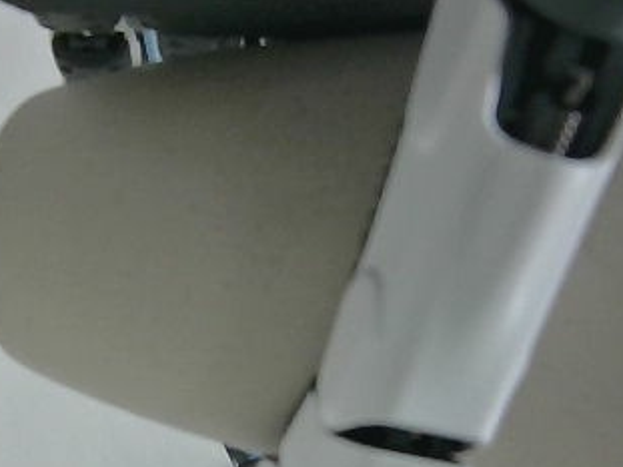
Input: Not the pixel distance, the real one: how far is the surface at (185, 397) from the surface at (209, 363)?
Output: 0.8cm.
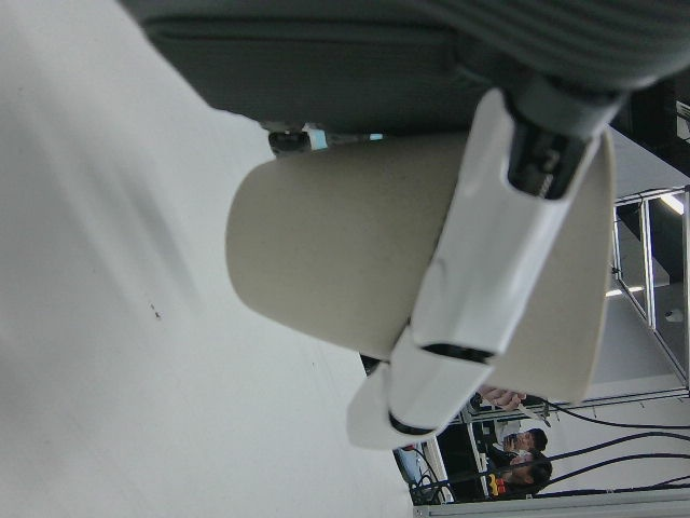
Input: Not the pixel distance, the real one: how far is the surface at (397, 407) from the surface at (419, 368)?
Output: 1.5cm.
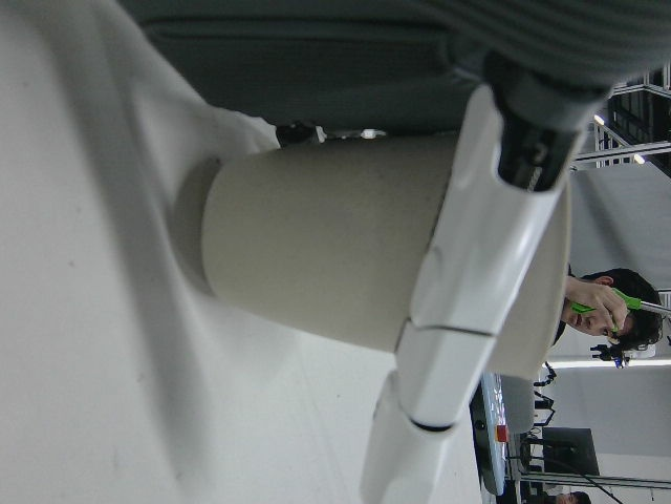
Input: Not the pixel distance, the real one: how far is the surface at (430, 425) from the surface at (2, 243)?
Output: 10.0cm.
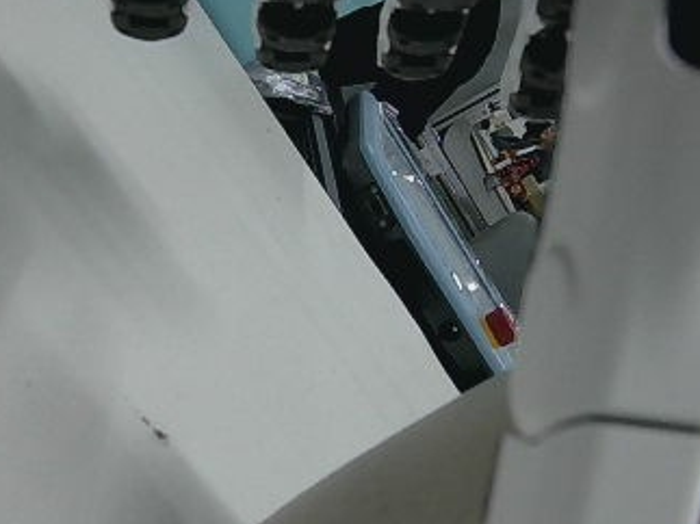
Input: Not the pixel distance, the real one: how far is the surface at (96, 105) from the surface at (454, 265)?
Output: 48.2cm.
